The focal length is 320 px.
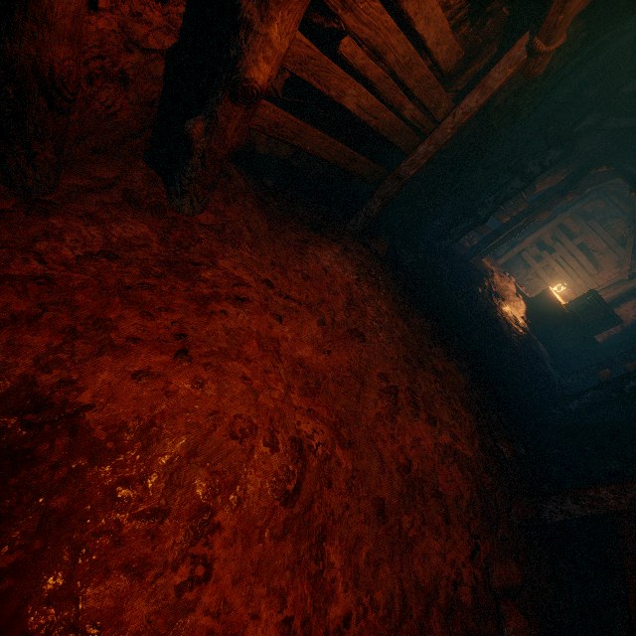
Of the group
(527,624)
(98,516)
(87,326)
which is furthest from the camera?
(527,624)

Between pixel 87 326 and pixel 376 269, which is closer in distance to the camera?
pixel 87 326

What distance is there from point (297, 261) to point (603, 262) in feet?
46.6

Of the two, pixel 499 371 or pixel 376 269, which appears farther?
pixel 499 371

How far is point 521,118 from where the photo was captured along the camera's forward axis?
527 cm

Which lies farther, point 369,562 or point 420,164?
point 420,164

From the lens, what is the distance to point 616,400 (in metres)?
5.66

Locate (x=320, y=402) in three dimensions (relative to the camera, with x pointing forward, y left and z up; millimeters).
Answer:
(2645, -21, -707)

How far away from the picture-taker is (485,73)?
164 inches

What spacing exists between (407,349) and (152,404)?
10.0 feet

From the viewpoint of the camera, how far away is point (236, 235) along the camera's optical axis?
313 cm

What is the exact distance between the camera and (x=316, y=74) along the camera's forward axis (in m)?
2.69

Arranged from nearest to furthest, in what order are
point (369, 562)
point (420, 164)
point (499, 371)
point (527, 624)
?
point (369, 562)
point (527, 624)
point (420, 164)
point (499, 371)

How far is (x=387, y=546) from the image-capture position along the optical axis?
2293 mm

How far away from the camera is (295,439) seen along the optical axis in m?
2.12

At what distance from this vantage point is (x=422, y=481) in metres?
2.90

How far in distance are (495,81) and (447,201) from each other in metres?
3.61

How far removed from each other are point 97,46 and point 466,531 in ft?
15.5

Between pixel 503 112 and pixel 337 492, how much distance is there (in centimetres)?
592

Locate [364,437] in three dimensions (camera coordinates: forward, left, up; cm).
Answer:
(276, -40, -104)

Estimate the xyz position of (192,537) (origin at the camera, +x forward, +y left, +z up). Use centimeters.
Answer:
(144, 57, -99)

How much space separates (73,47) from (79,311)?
1.36 meters

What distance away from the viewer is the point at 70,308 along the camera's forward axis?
176 cm
